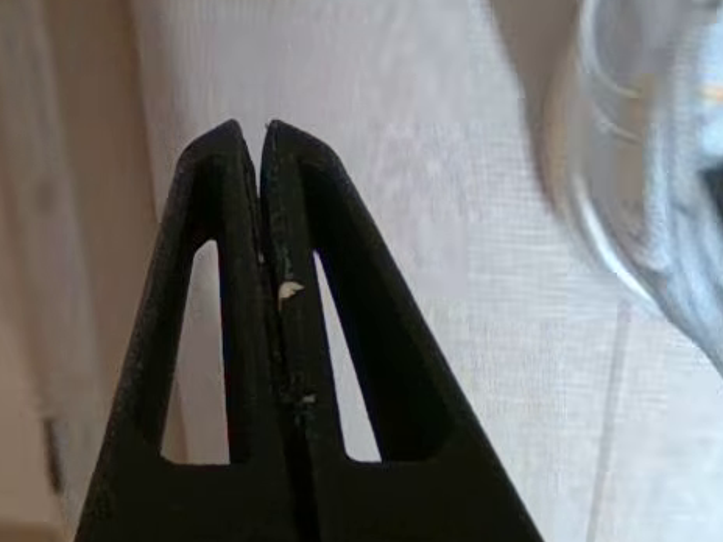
The range from the camera to the box wall at (45, 168) is 27.9 centimetres.
The range from the camera to the point at (156, 63) is 38.0 centimetres.
The range from the camera to the point at (159, 16) is 37.1 centimetres.
The range from the camera to the point at (499, 418) is 45.8 centimetres.
The range from the camera to the point at (443, 312) is 43.2 centimetres.
The range from the camera to the point at (131, 116) is 36.4 centimetres.
The distance between the lens and the point at (131, 17) is 36.6 centimetres.
